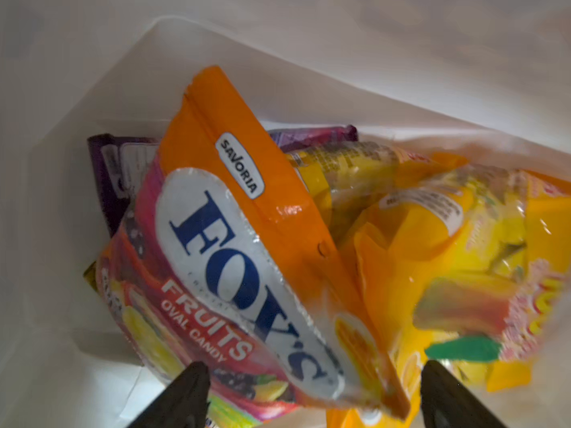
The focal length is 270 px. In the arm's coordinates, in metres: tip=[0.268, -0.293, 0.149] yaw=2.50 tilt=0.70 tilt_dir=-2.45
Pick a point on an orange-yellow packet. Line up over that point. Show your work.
Orange-yellow packet: pixel (493, 251)
Going straight down, the gripper lands at: (309, 378)
Error right in the image: about 0.099 m
Error up in the image: about 0.046 m
Image right, in the arm's axes = (cos(yaw), sin(yaw)) = (cos(2.50), sin(2.50)) = (-0.801, 0.598)
Image up, in the arm's axes = (-sin(yaw), cos(yaw)) = (-0.598, -0.801)
Move = error right * image right + error up * image up = 0.099 * (-0.801, 0.598) + 0.046 * (-0.598, -0.801) = (-0.107, 0.022) m
Goal = tip + move = (0.268, -0.293) + (-0.107, 0.022) = (0.161, -0.271) m
Distance to move = sqrt((-0.107)^2 + 0.022^2) = 0.109 m
Already lined up (within 0.02 m)? 0.109 >= 0.02, so no
